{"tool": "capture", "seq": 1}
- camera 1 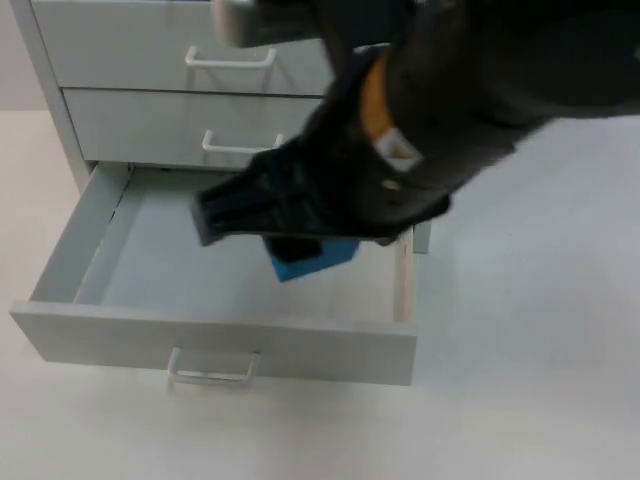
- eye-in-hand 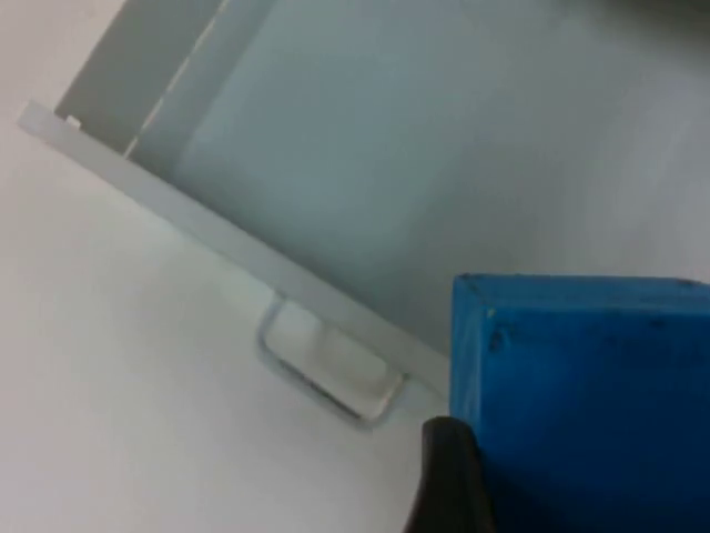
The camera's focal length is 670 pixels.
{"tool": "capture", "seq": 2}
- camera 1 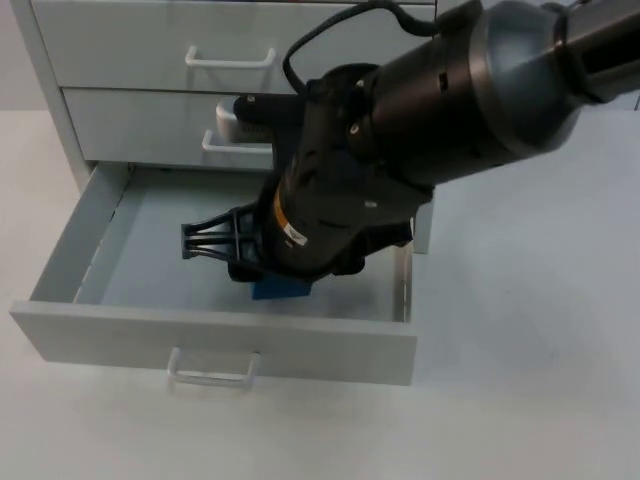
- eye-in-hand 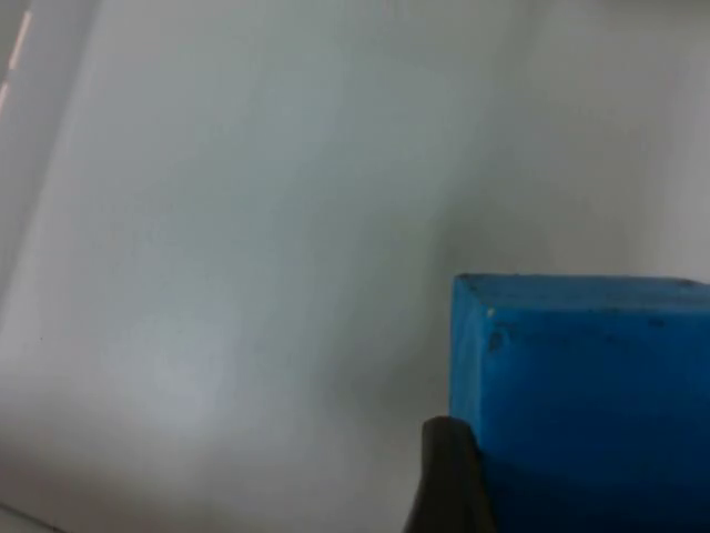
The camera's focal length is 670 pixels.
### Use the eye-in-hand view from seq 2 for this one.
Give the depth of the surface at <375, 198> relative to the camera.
0.197 m.

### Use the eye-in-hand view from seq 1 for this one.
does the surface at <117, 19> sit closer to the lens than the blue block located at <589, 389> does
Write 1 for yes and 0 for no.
0

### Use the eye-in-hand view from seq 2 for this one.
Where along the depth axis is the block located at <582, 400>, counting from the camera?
0.100 m.

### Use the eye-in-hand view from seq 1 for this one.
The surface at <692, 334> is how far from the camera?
0.098 m.

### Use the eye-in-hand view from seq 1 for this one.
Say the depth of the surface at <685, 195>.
0.321 m.

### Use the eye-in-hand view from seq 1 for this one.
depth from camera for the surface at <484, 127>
0.339 m.

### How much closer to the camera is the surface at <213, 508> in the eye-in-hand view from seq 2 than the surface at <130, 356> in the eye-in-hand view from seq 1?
0.125 m.

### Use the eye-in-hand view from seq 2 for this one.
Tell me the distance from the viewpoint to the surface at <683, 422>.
0.098 m.

